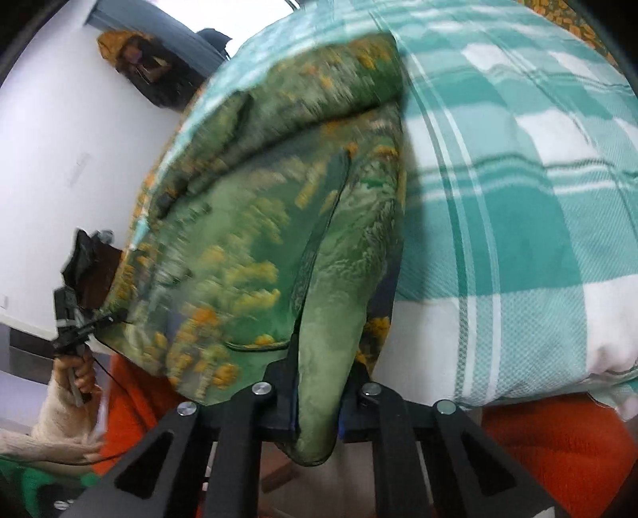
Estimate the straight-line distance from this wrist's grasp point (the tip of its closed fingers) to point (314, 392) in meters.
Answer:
0.049

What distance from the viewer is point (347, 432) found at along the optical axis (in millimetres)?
67

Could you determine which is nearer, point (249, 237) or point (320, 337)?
point (320, 337)

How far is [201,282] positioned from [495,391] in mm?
250

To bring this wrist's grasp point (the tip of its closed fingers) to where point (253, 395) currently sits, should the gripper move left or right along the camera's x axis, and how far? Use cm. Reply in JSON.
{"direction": "left", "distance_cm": 2.2}

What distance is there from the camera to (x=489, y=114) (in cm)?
13.8

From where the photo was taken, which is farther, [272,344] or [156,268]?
[156,268]

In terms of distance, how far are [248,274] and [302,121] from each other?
0.537ft

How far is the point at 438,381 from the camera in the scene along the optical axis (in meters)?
0.113

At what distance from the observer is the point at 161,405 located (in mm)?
364

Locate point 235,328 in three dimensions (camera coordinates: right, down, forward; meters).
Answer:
(-0.060, 0.042, 0.180)

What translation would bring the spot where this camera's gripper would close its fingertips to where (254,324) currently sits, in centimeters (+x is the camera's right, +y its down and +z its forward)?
(-4.4, -0.1, 4.2)

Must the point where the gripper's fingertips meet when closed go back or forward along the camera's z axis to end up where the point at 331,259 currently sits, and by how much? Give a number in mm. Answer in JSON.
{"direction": "back", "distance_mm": 27}

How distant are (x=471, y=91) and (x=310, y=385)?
283 mm

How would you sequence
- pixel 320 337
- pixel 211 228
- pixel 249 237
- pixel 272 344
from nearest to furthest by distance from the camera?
pixel 320 337 < pixel 272 344 < pixel 249 237 < pixel 211 228

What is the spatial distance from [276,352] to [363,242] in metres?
0.094

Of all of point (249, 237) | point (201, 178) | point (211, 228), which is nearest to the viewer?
point (249, 237)

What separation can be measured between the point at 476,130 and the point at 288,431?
23.0cm

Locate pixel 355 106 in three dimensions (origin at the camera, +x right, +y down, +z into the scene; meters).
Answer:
(0.039, -0.159, 0.192)

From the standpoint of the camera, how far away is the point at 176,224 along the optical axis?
31.6 cm

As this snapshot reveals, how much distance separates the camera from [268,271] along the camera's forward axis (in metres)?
0.175

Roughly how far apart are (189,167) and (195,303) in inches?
8.66

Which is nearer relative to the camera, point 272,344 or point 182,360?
point 272,344

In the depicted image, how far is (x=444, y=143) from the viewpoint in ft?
0.504

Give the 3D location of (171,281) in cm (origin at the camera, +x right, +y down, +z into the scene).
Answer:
(-17.5, 0.8, 26.6)

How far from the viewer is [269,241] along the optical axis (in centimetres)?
18.2

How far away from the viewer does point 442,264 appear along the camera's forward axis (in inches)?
5.18
